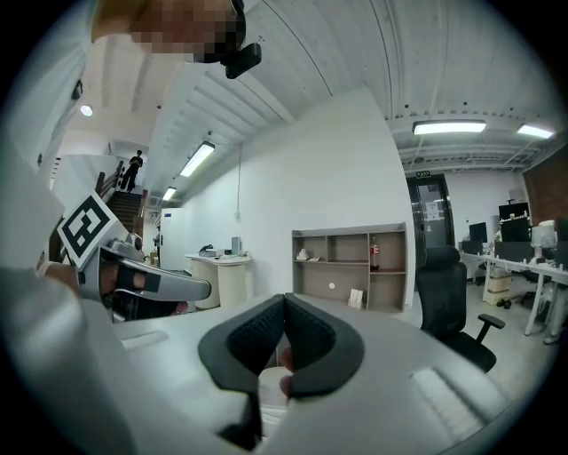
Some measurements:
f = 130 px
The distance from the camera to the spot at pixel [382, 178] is 0.886 m.
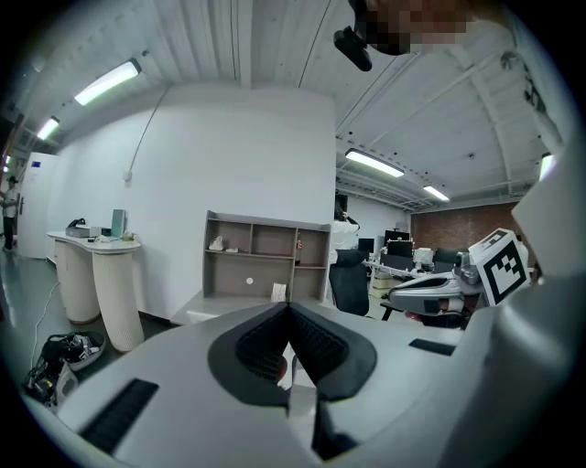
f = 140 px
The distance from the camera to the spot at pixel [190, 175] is 0.911 m.
